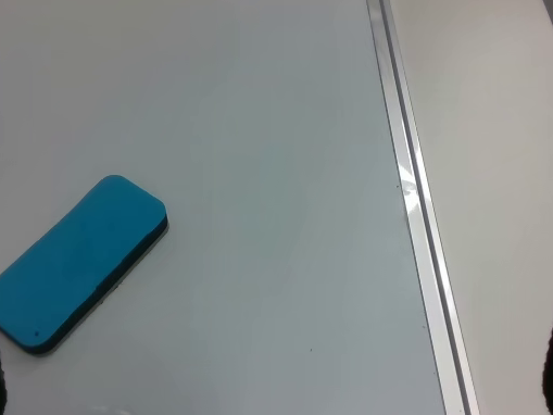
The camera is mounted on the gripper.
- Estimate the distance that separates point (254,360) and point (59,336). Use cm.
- Roughly 10.9 centimetres.
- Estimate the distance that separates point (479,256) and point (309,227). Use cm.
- Roughly 10.5 centimetres.
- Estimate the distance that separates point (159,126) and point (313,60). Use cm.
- Roughly 13.0 centimetres.
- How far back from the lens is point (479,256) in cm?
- Roughly 40.3 centimetres.
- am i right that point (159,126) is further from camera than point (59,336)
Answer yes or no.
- Yes.
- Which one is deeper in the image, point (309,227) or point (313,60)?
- Point (313,60).
